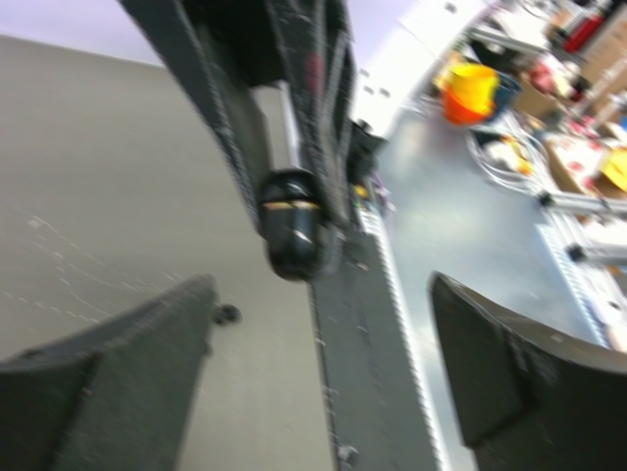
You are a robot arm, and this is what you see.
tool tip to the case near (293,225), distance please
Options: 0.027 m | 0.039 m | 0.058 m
0.027 m
